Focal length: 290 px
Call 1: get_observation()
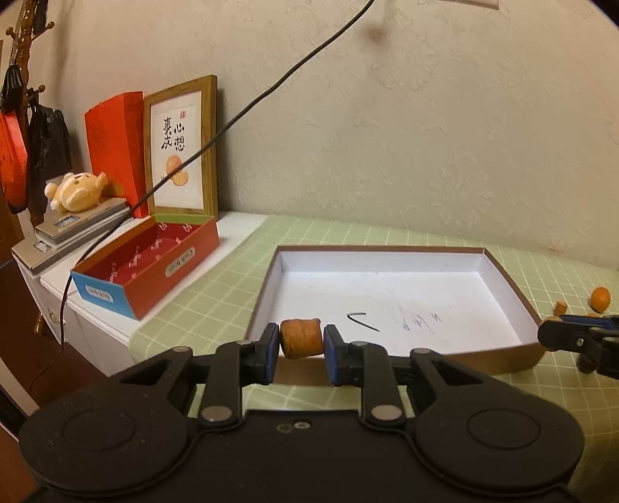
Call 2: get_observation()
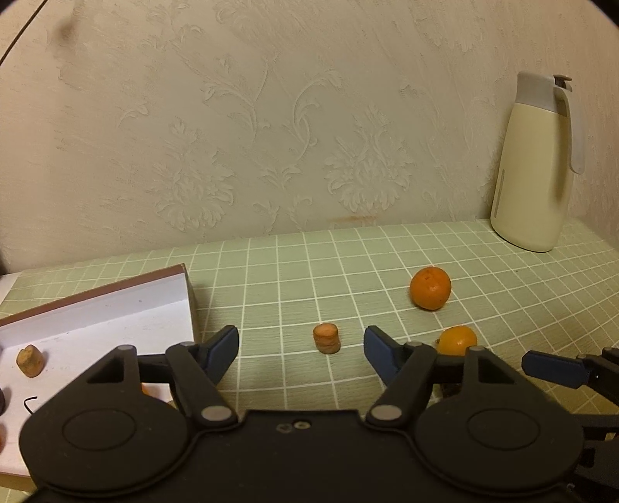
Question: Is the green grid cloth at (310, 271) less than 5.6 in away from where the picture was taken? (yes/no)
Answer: no

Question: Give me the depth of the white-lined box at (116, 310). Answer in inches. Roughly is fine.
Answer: about 11 in

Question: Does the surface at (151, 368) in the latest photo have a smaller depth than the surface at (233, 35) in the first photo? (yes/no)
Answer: yes

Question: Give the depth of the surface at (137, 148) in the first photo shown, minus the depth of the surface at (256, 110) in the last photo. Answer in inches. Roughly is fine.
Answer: 12 in

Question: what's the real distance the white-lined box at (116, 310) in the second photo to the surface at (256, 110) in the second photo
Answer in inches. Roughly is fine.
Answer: about 12 in

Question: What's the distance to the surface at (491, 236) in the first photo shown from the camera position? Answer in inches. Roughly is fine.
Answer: about 20 in

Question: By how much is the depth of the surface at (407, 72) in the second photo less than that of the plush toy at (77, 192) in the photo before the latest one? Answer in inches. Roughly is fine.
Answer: 11 in

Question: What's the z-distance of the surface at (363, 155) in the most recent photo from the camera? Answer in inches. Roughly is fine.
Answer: about 15 in

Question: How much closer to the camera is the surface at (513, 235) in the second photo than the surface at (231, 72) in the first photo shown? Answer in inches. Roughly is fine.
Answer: 7 in

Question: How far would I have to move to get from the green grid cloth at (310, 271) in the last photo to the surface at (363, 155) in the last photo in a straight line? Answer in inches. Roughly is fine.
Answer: about 7 in

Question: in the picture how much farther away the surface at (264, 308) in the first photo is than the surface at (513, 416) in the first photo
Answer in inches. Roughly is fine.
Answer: about 11 in

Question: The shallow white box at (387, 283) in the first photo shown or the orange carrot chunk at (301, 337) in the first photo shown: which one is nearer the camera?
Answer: the orange carrot chunk

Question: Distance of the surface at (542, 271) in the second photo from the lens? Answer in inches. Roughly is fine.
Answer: about 12 in

